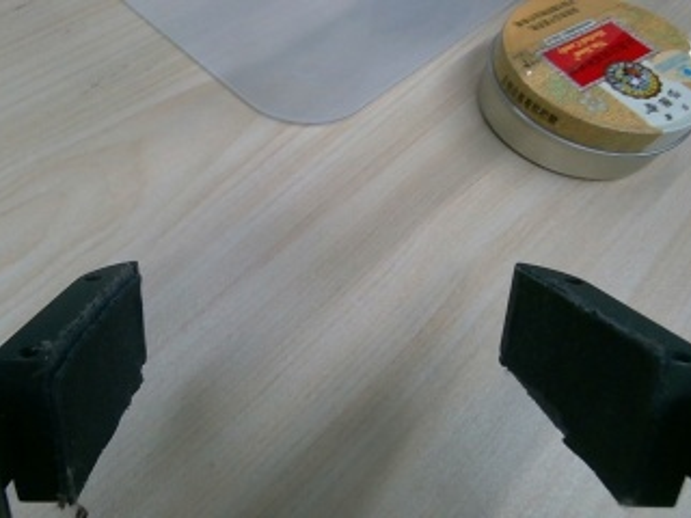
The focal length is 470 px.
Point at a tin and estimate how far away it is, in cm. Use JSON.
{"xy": [599, 85], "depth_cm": 15.0}
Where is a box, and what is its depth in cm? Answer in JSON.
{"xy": [312, 50], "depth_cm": 18.6}
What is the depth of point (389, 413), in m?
0.123
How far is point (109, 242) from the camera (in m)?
0.143
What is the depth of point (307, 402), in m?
0.123
